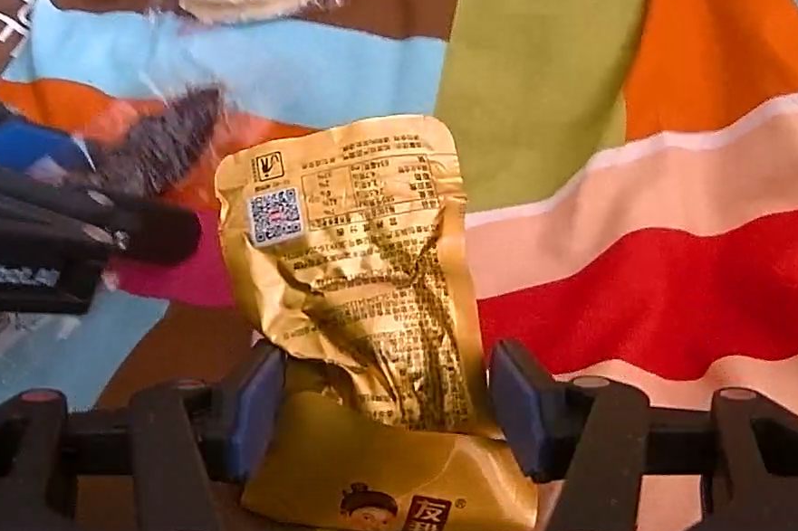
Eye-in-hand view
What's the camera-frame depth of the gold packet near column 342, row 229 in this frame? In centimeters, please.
14.5 centimeters
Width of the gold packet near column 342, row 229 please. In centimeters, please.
5.0 centimeters
